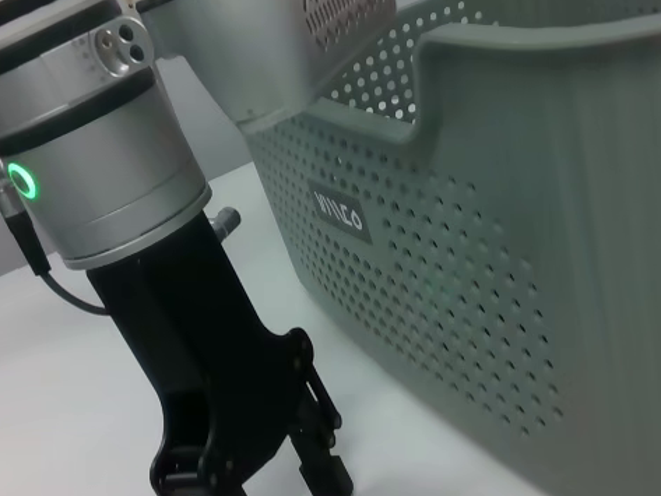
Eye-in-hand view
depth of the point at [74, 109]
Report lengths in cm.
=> It's 24.2 cm away.
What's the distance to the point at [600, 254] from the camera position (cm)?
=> 23.4 cm, roughly.
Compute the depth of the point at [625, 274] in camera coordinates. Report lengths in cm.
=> Looks like 23.4 cm.
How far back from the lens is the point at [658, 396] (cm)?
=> Roughly 25.3 cm from the viewpoint.
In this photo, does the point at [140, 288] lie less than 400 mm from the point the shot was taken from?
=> yes
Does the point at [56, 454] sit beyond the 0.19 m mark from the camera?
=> yes
